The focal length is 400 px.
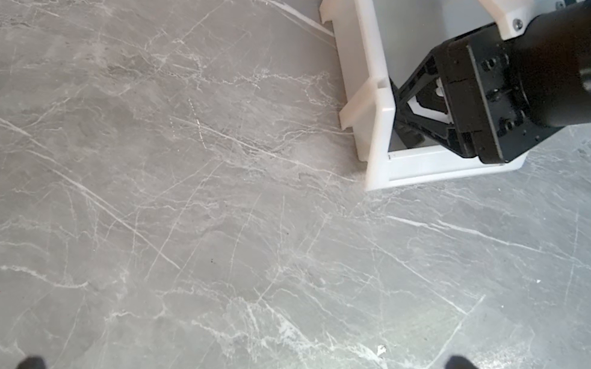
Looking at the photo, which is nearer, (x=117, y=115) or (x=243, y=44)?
(x=117, y=115)

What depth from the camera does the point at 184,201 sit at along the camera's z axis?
30.2 cm

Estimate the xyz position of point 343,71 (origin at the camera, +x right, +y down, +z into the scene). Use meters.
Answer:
(0.038, -0.088, 0.332)

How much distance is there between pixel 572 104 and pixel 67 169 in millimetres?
317

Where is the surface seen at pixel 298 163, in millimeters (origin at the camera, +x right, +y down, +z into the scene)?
(1, -17, 324)

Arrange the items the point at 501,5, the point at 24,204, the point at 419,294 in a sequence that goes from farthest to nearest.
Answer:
the point at 419,294, the point at 24,204, the point at 501,5

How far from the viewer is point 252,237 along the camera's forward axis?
12.14 inches

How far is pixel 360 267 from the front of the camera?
1.051 feet

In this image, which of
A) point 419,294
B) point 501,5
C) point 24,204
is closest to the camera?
point 501,5

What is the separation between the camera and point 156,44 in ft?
1.037

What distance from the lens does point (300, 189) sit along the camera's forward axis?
0.321 m

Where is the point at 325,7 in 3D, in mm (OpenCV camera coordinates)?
(24, -141, 336)

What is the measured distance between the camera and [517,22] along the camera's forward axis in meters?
0.220

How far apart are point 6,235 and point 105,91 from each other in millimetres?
122

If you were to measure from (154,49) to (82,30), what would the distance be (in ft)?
0.201

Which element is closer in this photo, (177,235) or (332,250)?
(177,235)

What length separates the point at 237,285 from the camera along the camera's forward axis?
301mm

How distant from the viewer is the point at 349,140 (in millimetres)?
334

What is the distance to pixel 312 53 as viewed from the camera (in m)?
0.340

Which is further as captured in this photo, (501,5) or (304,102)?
(304,102)

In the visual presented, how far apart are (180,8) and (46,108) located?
0.132 metres

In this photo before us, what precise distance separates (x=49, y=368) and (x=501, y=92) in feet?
1.058

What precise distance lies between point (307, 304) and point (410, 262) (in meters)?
0.086
